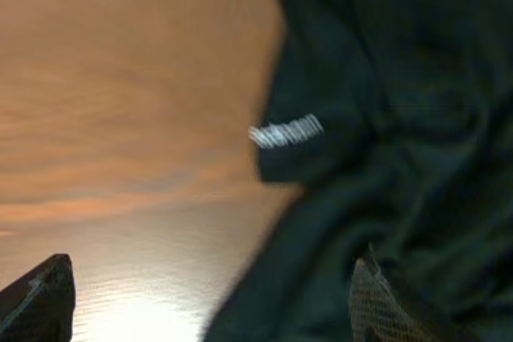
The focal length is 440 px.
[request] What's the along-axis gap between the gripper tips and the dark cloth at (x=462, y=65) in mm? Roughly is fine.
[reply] 226 millimeters ahead.
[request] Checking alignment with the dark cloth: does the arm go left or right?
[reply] I'm going with right.
